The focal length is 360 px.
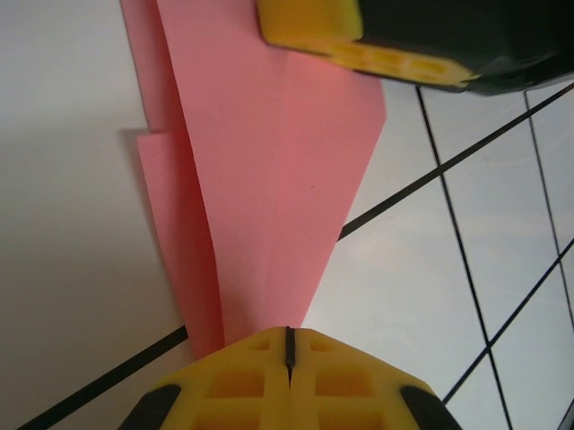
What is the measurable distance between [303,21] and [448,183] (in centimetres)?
10.9

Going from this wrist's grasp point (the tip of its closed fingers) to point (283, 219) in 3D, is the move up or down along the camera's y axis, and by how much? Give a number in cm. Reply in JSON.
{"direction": "up", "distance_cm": 3.4}

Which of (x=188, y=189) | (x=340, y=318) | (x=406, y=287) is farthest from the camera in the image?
(x=406, y=287)

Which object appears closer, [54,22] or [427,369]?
[54,22]

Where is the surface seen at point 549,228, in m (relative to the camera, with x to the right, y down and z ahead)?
(0.172, 0.008, 0.229)

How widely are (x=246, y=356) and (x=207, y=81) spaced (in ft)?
0.249

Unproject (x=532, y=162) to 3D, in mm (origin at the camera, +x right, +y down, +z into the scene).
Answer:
(152, -34, 217)

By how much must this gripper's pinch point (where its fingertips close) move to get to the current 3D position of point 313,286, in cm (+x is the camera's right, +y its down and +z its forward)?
(0.8, -1.0, 3.1)

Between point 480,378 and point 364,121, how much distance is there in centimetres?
14.7

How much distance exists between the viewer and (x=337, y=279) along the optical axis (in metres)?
0.131

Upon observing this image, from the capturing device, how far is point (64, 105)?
85mm

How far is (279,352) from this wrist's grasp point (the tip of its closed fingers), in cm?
1.8

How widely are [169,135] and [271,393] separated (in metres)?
0.071

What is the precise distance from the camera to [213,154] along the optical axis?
0.104 m

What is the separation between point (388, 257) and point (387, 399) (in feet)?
0.297

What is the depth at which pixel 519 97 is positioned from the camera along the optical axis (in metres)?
0.208

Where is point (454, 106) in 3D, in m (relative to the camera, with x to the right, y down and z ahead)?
(0.083, -0.054, 0.172)

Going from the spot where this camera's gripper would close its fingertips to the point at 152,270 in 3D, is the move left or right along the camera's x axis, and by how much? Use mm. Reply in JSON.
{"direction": "left", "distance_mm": 38}

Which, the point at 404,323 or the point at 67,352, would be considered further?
the point at 404,323

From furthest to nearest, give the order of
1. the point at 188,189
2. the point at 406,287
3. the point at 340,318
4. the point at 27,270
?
1. the point at 406,287
2. the point at 340,318
3. the point at 188,189
4. the point at 27,270

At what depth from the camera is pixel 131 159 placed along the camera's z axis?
93mm

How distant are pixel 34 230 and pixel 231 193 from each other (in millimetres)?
50

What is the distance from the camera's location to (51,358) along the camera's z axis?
0.273ft

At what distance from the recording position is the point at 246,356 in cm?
7.5

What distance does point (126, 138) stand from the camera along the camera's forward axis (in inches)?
3.64

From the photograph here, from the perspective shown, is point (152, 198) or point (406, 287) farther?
point (406, 287)

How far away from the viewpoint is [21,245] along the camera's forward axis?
8.0cm
